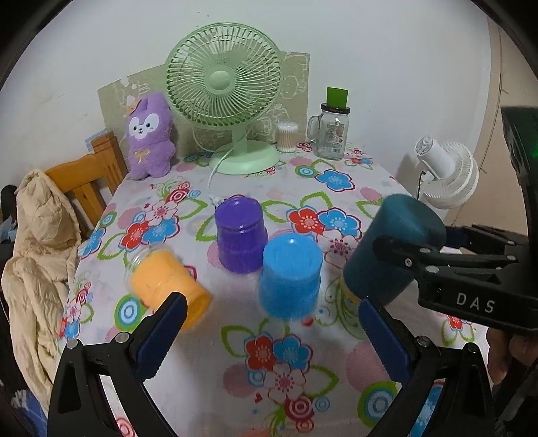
Looking at the purple cup located at (241, 232) and the purple plush toy, which would measure shorter in length if you took a ruler to it?
=> purple cup
Horizontally in the image, is the blue cup located at (290, 279) on the left or the right of the orange cup located at (155, 273)?
=> right
To drag the purple plush toy across to the orange cup located at (155, 273), does it go up or down in the image?
=> down
Toward the purple cup located at (241, 232): must the purple plush toy shift left or right in the frame?
=> right
Suppose the blue cup located at (290, 279) doesn't move. Would the purple plush toy have to travel farther from the camera or closer to the camera to reach it?
=> closer
quick depth q: does the purple cup located at (241, 232) need to go farther from the cam or closer to the cam to get to the purple plush toy?
=> farther
does moving the purple plush toy to the orange cup located at (155, 273) mean bringing it closer to the camera or farther from the camera?
=> closer
